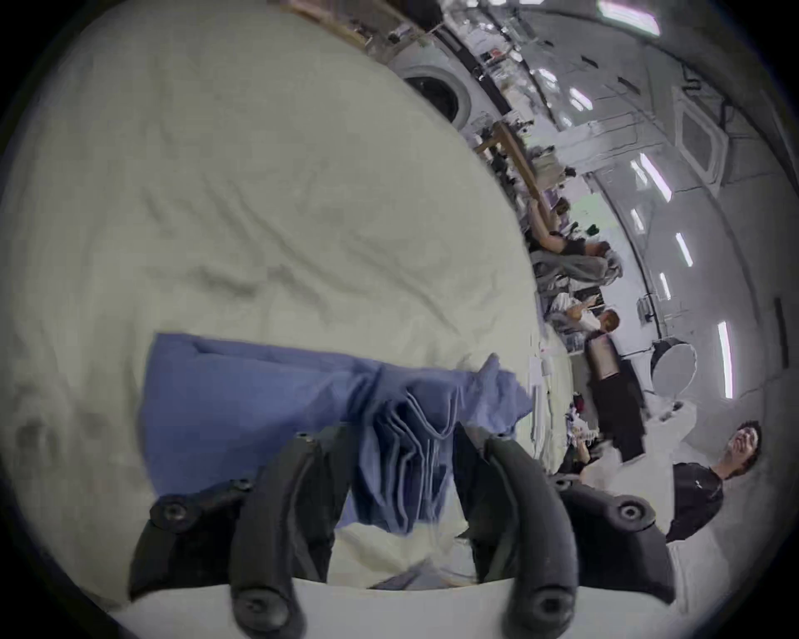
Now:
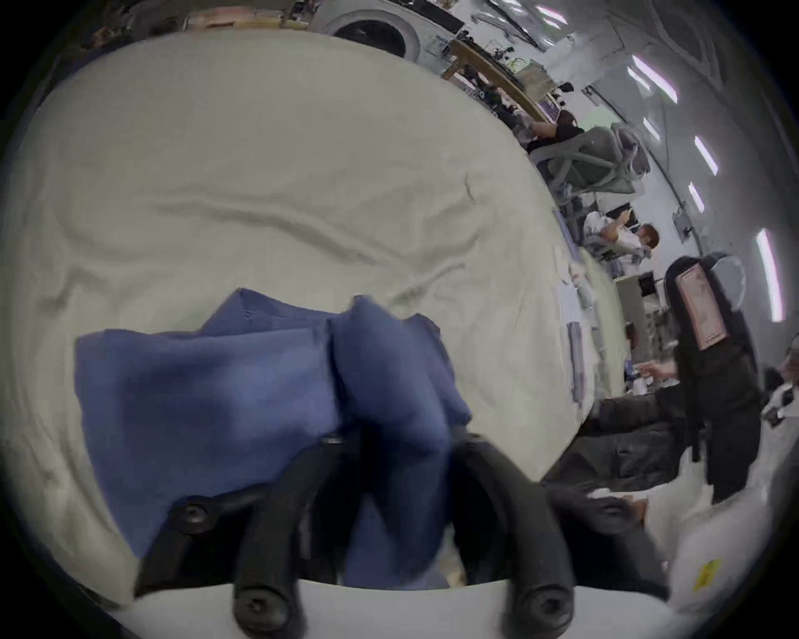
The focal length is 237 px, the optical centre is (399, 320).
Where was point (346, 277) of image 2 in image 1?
[448, 341]
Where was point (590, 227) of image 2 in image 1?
[558, 305]
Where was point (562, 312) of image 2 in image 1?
[530, 376]
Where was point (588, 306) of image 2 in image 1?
[547, 375]
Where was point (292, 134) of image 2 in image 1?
[421, 229]
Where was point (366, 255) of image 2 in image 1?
[455, 329]
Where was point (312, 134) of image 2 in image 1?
[430, 232]
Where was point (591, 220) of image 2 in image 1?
[560, 299]
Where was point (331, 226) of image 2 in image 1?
[443, 308]
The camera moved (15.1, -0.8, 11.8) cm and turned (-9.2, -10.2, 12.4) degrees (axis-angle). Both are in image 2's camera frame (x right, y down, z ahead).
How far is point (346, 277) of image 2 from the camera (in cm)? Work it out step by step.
In image 1: (448, 341)
Lens distortion: small
Corrected for the turn = (448, 341) rotated by (9.2, 10.2, -12.4) degrees = (494, 287)
Disparity in x = 494 - 346 = 148 px
Pixels from centre = 494 - 399 = 95 px
Depth = (focal length · move right - pixels from centre · move ahead) / disparity = (237 · 15.1 - 95 · 11.8) / 148 = (3578.7 - 1121) / 148 = 2457.7 / 148 = 16.6 cm
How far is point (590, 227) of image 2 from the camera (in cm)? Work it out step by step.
In image 1: (558, 305)
Lens distortion: too large to triangulate
Depth by eye ≈ 136.7 cm
